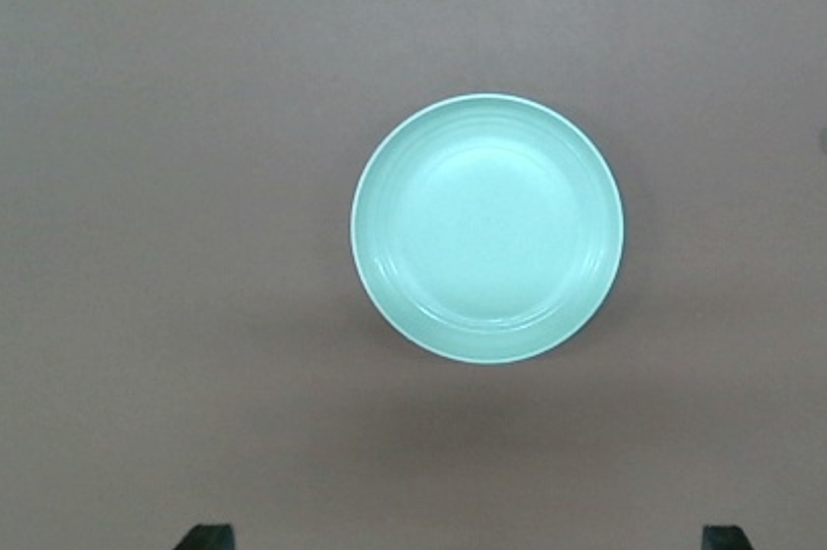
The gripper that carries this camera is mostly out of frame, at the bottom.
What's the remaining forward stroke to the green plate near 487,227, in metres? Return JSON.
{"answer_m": 0.432}
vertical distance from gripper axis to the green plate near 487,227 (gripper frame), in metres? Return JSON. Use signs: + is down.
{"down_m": -0.037}
